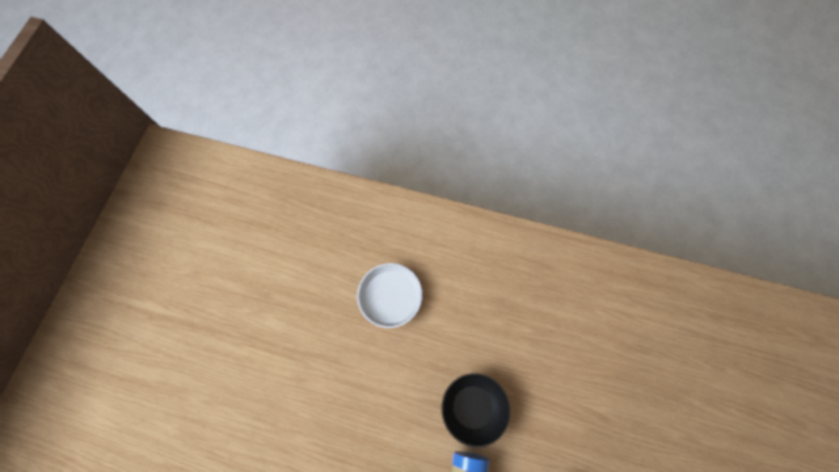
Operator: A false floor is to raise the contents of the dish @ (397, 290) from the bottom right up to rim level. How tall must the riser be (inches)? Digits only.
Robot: 0.8
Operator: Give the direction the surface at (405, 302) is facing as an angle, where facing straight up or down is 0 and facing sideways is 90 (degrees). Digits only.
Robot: 0
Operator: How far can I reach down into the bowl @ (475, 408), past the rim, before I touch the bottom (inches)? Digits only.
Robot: 1.4
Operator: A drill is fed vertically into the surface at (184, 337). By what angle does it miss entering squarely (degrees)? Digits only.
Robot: 0
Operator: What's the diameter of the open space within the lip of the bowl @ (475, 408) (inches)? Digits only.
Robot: 3.7
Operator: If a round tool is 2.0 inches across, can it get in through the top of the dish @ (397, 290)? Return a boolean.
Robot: true
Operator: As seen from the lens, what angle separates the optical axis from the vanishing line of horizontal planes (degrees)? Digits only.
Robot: 72
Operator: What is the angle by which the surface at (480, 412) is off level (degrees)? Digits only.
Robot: 0
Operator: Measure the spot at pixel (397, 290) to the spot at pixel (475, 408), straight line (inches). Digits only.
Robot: 8.5
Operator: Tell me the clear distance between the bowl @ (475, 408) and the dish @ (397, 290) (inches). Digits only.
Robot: 4.4
